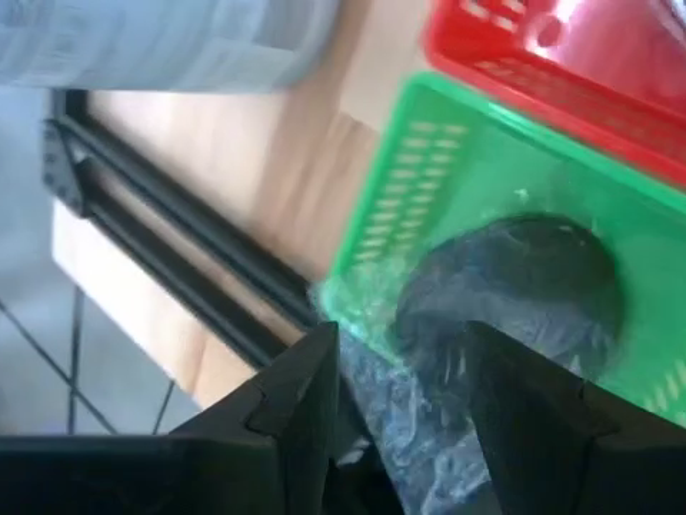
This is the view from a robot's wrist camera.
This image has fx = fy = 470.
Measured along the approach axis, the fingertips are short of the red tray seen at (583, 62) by 10.1 centimeters.
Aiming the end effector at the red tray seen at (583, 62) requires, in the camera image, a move up.
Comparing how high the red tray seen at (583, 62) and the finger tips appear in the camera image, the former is higher.
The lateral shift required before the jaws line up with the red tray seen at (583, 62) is 7.5 centimeters right.
